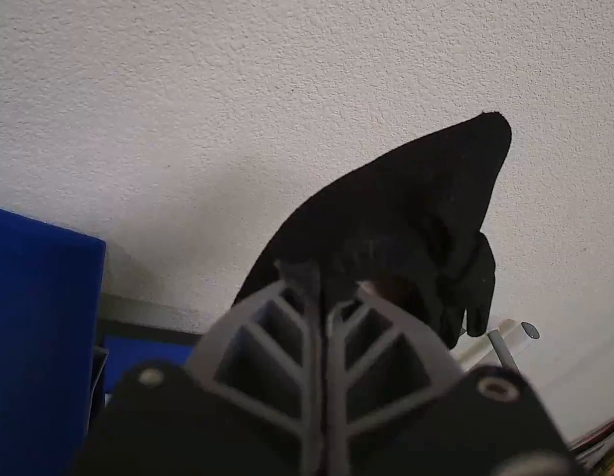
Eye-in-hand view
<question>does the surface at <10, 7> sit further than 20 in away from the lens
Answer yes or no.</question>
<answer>no</answer>
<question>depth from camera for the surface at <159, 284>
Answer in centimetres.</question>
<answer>~44.2 cm</answer>
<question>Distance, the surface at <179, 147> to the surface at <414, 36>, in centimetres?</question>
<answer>~17.8 cm</answer>
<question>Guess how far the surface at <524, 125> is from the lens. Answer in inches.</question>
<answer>~15.3 in</answer>
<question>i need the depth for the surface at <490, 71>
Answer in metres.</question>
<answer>~0.336 m</answer>
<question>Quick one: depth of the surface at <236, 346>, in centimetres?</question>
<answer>~9.9 cm</answer>
